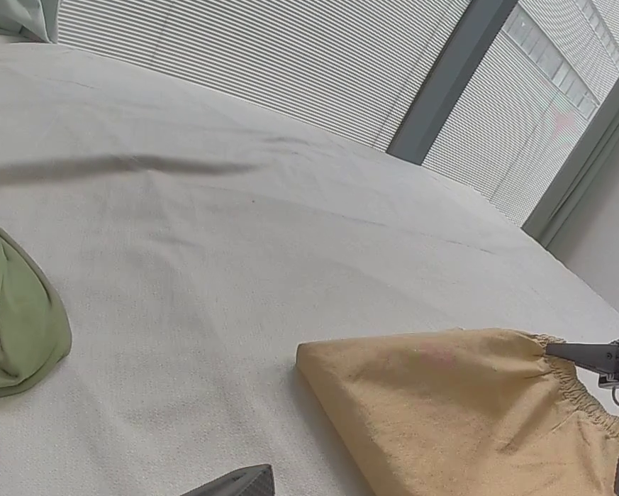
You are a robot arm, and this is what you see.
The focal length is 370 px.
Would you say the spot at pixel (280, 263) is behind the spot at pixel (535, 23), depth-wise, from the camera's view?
no
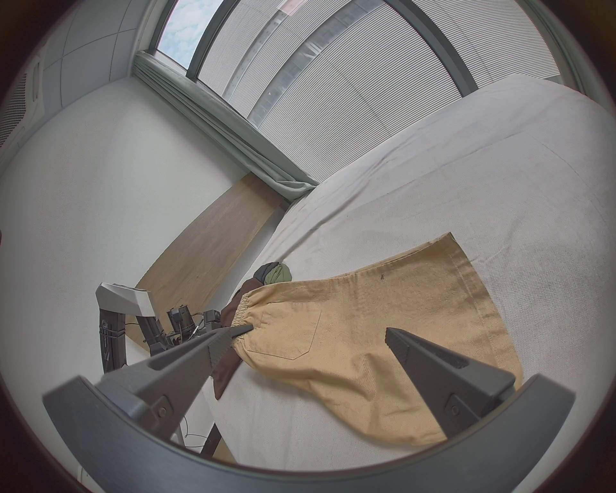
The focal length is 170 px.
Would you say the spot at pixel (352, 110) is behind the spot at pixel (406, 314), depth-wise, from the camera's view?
yes
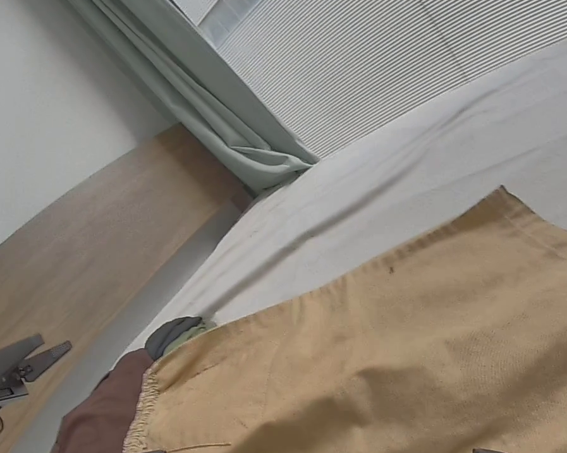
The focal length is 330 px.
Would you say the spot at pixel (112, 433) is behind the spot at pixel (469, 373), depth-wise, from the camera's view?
yes
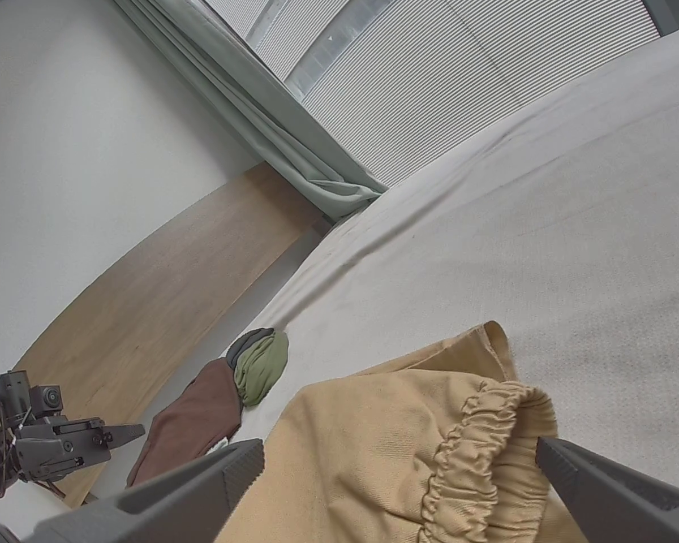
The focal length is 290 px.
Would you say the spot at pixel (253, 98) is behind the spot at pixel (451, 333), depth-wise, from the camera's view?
yes
